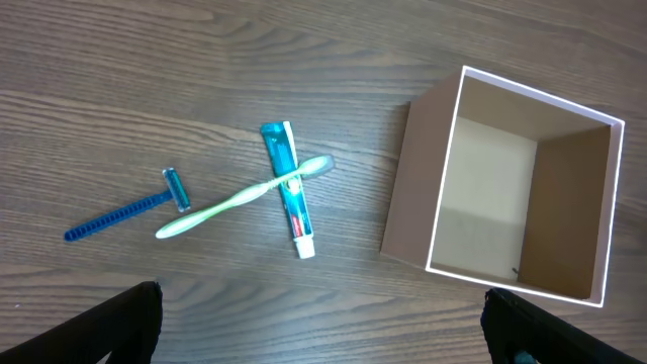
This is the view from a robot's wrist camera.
What's the depth to point (341,106)? 376 mm
The small toothpaste tube seen at (288,192) is how far from the camera? 337 mm
distance camera the green toothbrush seen at (238,203) 334 mm
